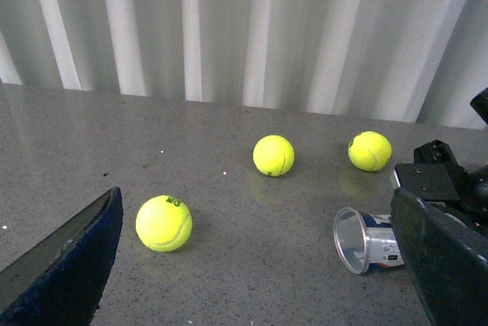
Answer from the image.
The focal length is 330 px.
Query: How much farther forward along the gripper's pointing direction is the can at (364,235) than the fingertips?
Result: 0.185 m
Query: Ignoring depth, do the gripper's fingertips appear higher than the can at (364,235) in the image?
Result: yes
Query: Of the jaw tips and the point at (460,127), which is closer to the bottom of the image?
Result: the jaw tips
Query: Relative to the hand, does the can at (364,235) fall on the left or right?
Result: right
